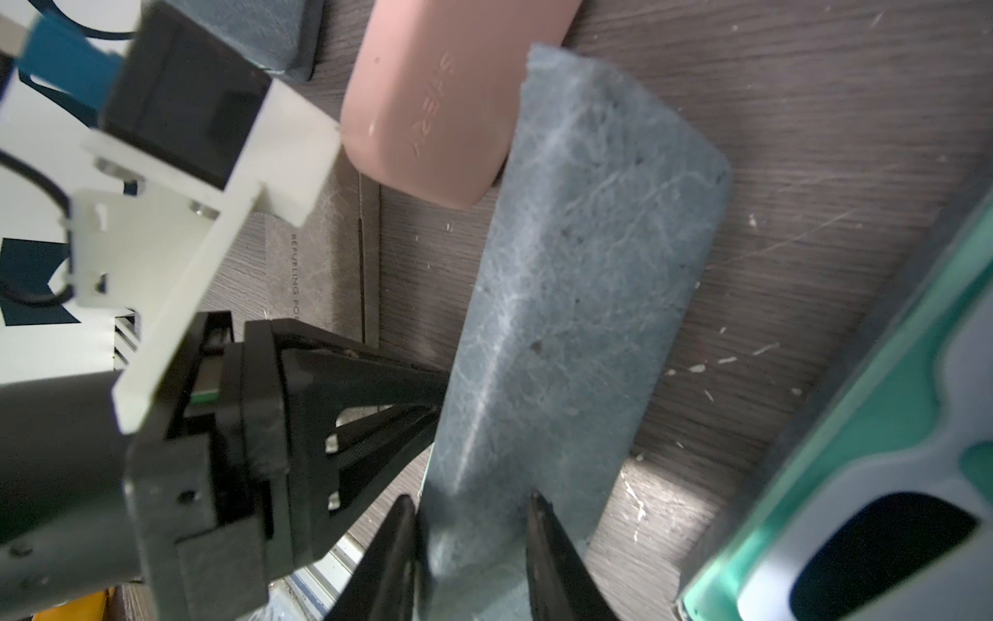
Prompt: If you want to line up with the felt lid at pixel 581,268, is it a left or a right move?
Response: right

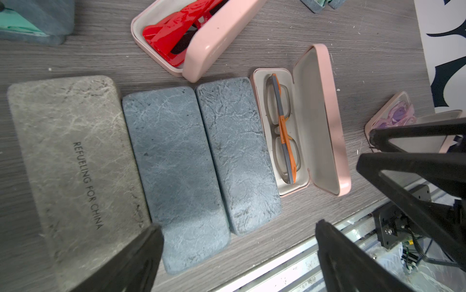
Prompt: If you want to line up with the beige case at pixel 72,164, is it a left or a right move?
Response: left

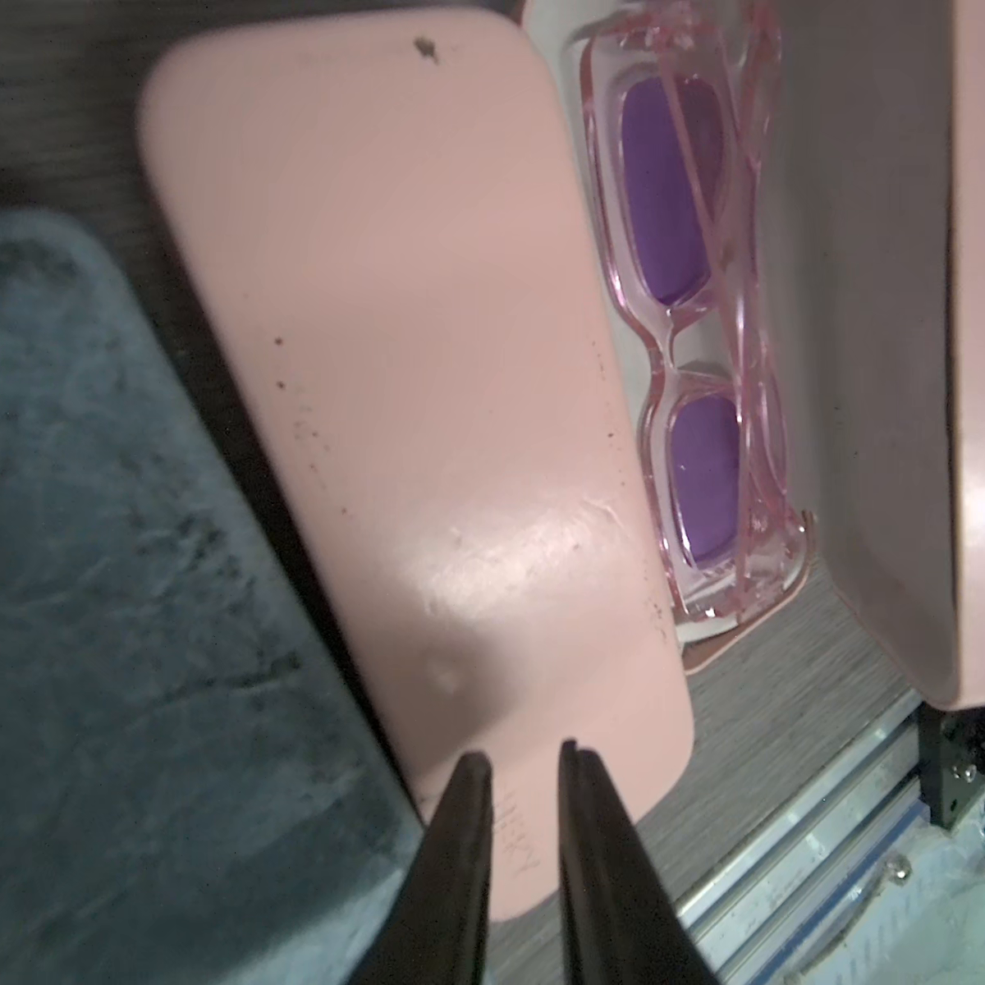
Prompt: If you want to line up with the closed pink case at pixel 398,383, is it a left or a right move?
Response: left

